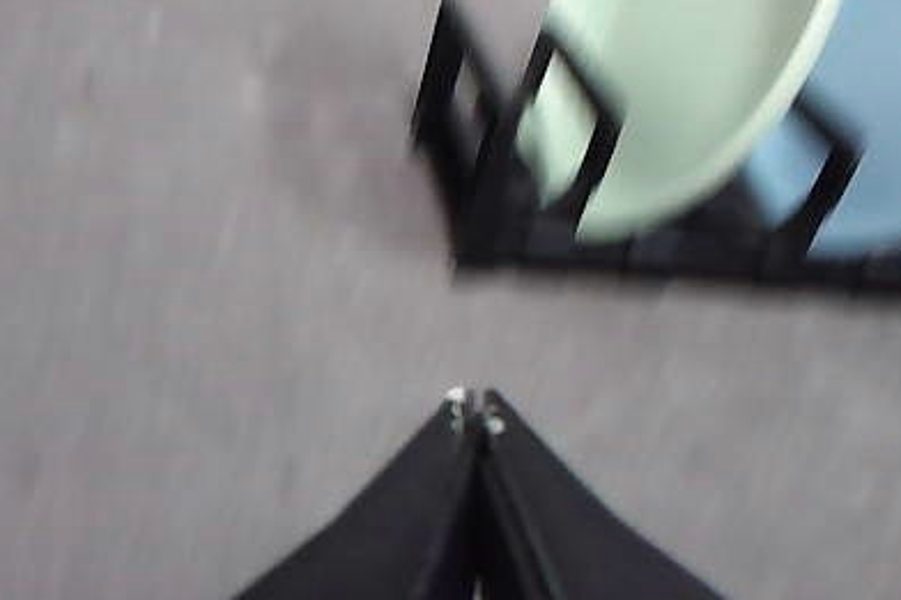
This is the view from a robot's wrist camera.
Which half, top or bottom, does the green plate at column 695, row 1 occupy after the frame is given a three-quarter turn clockwise?
top
Which side should I shove the green plate at column 695, row 1 from, right or left, so it slides out of the frame across the more distant side edge?
right
